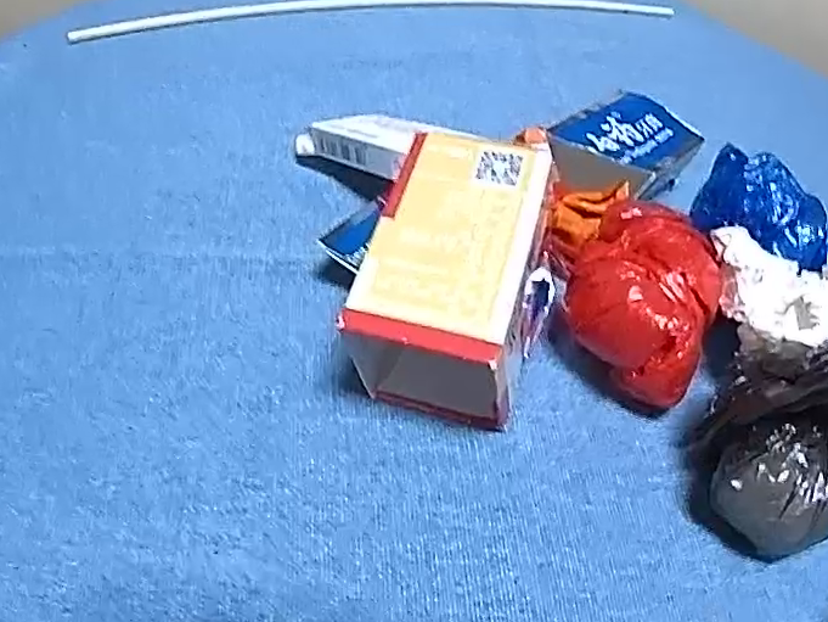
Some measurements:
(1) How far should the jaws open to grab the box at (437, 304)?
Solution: About 4.9 centimeters across.
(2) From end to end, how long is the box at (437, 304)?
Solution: I'd say 9.1 centimeters.
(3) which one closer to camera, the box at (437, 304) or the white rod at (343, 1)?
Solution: The closer one is the box.
